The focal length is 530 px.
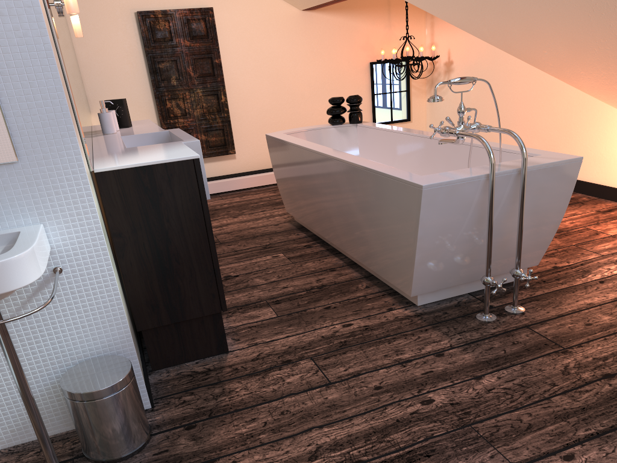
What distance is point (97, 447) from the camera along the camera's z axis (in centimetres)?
169

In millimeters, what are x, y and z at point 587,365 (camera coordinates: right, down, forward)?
(1038, 417, 1988)

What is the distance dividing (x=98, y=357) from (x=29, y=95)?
84cm

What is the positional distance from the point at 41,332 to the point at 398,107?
4757 mm

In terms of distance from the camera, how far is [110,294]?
5.74ft

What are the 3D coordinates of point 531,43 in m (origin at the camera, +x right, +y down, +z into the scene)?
(1.26, -1.18, 3.01)

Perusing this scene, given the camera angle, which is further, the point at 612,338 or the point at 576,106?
the point at 576,106

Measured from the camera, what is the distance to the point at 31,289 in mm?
1653

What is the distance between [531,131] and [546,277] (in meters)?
2.19

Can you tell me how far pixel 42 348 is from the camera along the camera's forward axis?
1.74 m

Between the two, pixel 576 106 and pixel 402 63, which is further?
pixel 402 63

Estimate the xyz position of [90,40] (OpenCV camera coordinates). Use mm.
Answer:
(-1840, -1792, 4511)

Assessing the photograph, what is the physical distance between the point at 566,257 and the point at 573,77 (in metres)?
1.00

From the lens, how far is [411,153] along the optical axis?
11.1 feet

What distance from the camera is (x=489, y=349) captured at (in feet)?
7.02

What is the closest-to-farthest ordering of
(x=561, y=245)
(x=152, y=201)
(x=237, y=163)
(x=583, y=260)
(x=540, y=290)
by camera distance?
1. (x=152, y=201)
2. (x=540, y=290)
3. (x=583, y=260)
4. (x=561, y=245)
5. (x=237, y=163)

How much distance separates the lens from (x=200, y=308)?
2154mm

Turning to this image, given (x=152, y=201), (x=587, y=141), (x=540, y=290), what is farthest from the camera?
(x=587, y=141)

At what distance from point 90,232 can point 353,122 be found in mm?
2723

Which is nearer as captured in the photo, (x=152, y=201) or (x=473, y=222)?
(x=152, y=201)

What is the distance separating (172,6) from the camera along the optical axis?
466 cm

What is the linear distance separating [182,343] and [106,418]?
588mm

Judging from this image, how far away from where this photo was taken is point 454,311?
2461mm
